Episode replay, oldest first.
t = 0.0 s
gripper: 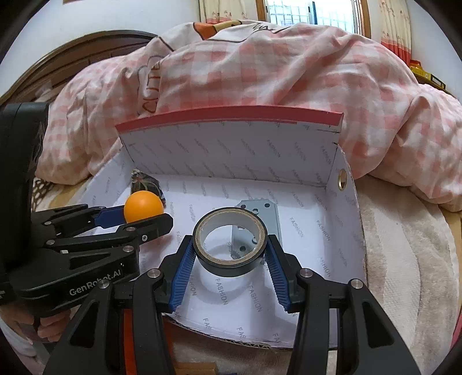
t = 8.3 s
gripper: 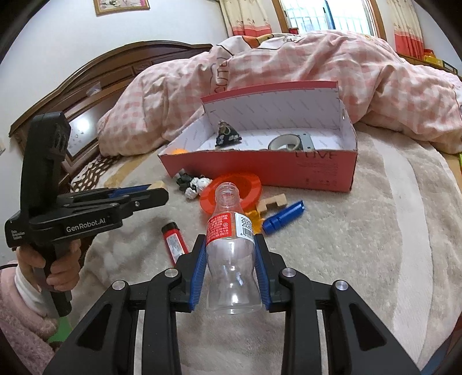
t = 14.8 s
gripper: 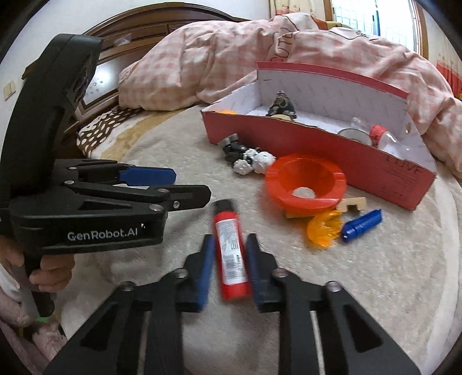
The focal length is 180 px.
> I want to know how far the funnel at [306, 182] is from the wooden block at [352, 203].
4.9cm
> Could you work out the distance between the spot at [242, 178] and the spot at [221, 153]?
5.6cm
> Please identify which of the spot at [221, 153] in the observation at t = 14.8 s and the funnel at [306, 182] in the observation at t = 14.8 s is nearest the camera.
the funnel at [306, 182] in the observation at t = 14.8 s
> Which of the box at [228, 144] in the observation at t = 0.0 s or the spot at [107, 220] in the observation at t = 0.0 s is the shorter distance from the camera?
the spot at [107, 220] in the observation at t = 0.0 s
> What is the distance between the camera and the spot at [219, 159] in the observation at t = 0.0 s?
20.1cm
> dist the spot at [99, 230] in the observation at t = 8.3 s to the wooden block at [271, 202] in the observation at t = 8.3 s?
15.9cm
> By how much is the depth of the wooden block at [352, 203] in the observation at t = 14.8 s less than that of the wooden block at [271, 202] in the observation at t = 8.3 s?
5.4cm
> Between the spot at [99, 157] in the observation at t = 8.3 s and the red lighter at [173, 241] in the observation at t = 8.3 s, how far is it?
81.2cm
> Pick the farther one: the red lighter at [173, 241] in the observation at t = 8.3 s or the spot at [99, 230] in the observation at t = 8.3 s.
the red lighter at [173, 241] in the observation at t = 8.3 s
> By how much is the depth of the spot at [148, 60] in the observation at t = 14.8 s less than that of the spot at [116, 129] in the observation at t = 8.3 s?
9.1cm
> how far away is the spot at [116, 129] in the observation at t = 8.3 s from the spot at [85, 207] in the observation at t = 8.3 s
44.6cm
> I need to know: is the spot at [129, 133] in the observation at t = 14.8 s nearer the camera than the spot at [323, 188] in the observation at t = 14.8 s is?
no
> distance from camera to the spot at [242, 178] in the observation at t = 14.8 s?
17.9cm
